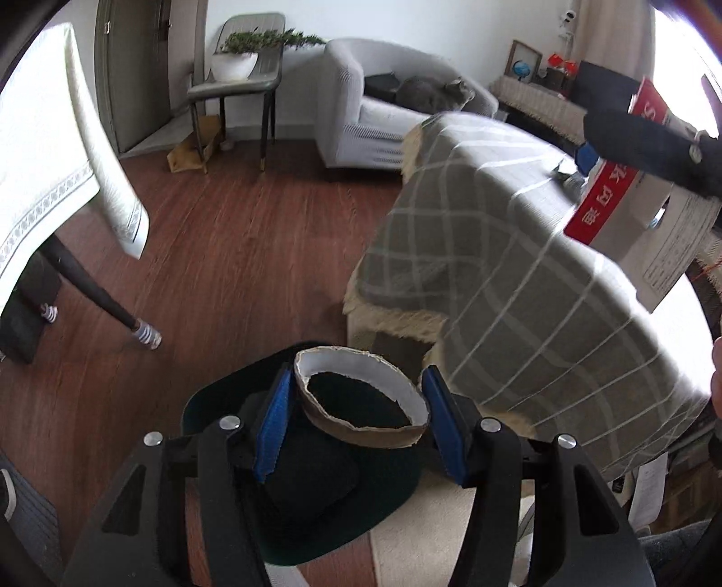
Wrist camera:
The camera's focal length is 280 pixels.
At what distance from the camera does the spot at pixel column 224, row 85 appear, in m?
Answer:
0.800 m
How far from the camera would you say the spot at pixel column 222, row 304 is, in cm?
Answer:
66.6 cm
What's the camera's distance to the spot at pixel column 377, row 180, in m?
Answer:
1.185 m
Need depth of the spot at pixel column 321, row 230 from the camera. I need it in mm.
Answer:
905 mm
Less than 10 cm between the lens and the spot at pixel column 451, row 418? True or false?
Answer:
True
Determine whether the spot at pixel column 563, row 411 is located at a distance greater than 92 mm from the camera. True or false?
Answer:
True
